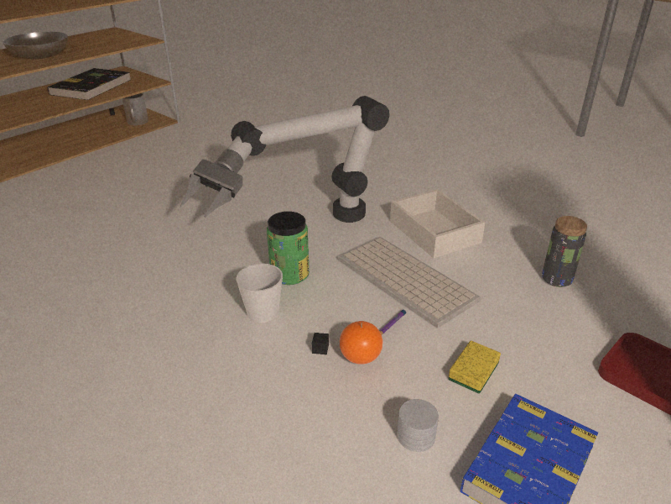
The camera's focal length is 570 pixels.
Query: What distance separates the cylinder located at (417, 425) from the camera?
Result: roughly 841 millimetres
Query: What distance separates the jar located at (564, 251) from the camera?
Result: roughly 1146 millimetres
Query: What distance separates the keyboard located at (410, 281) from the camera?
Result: roughly 1191 millimetres
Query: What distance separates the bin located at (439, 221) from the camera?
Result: roughly 1423 millimetres
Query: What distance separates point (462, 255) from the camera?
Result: roughly 1301 millimetres
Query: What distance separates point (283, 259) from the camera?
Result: roughly 1168 millimetres
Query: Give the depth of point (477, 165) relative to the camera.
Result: roughly 1695 millimetres
